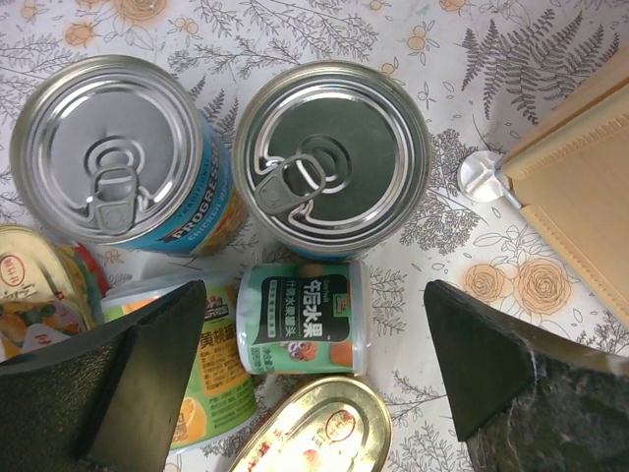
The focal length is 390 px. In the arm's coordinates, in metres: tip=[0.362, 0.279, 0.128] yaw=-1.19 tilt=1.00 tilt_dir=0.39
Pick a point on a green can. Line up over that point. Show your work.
Green can: at (302, 314)
Where the gripper would land: (320, 288)
Gap right in the picture ≈ -0.010 m
Gap up in the picture ≈ -0.013 m
Picture right, in the arm's axes = (cos(yaw), sin(yaw)) = (cos(-1.19), sin(-1.19)) = (0.372, -0.928)
Picture up, in the arm's axes = (-sin(yaw), cos(yaw)) = (0.928, 0.372)
Move = gap right * picture right + gap up * picture up = -0.010 * (0.372, -0.928) + (-0.013) * (0.928, 0.372) = (-0.016, 0.004) m
New position = tip + move = (0.362, 0.279) + (-0.016, 0.004) = (0.346, 0.283) m
Length of the move = sqrt((-0.016)^2 + 0.004^2) = 0.016 m
Lined up already (within 0.02 m)? 0.016 < 0.02, so yes
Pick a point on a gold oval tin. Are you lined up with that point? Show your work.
Gold oval tin: at (332, 427)
Where the gripper would land: (320, 288)
Gap right in the picture ≈ 0.006 m
Gap up in the picture ≈ -0.079 m
Picture right, in the arm's axes = (cos(yaw), sin(yaw)) = (cos(-1.19), sin(-1.19)) = (0.372, -0.928)
Picture up, in the arm's axes = (-sin(yaw), cos(yaw)) = (0.928, 0.372)
Move = gap right * picture right + gap up * picture up = 0.006 * (0.372, -0.928) + (-0.079) * (0.928, 0.372) = (-0.071, -0.035) m
New position = tip + move = (0.362, 0.279) + (-0.071, -0.035) = (0.291, 0.244) m
Length of the move = sqrt((-0.071)^2 + (-0.035)^2) = 0.079 m
Lined up (within 0.02 m)? 0.079 >= 0.02, so no
